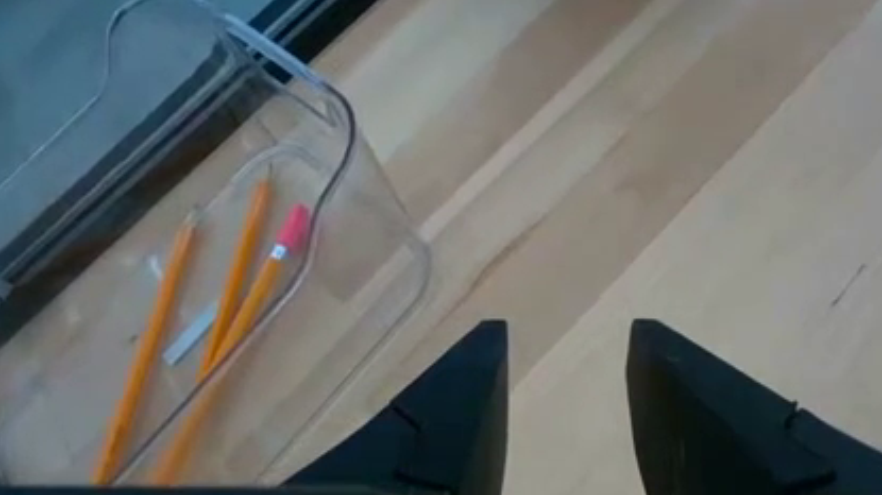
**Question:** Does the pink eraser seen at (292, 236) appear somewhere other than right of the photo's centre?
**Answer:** Yes

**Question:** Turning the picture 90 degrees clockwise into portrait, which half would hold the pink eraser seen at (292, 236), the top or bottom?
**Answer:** Top

